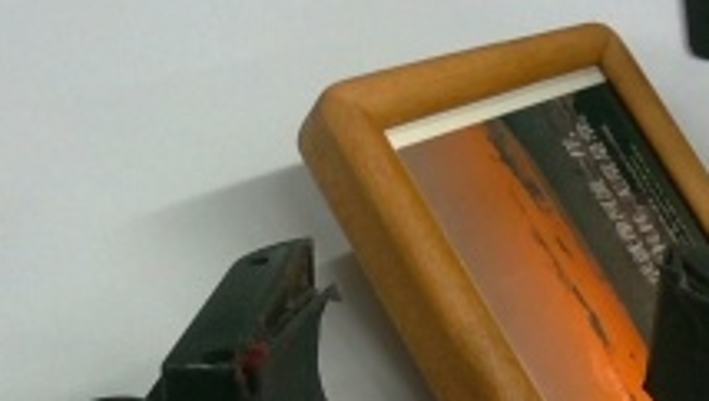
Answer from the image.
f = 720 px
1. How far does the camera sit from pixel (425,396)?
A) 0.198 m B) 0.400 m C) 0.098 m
A) 0.198 m
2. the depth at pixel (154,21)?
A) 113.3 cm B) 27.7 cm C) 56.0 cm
B) 27.7 cm
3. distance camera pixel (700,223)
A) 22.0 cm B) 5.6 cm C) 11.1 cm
A) 22.0 cm
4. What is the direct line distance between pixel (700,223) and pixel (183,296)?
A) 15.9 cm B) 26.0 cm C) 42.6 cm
A) 15.9 cm
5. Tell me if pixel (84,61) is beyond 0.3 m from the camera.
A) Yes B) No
B) No
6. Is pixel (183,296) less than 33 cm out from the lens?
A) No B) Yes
B) Yes
